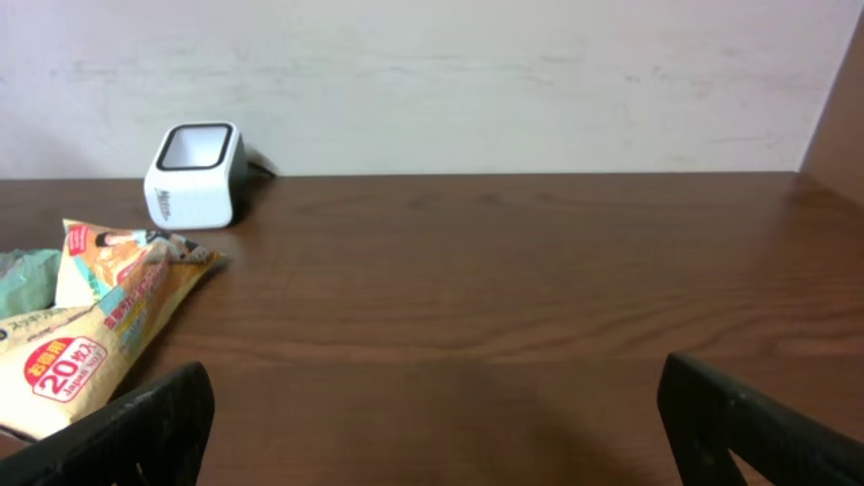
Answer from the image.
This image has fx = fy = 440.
- distance from fingertips to the large yellow snack bag at (64, 369) (centimeters)? Just the number.
= 27.0
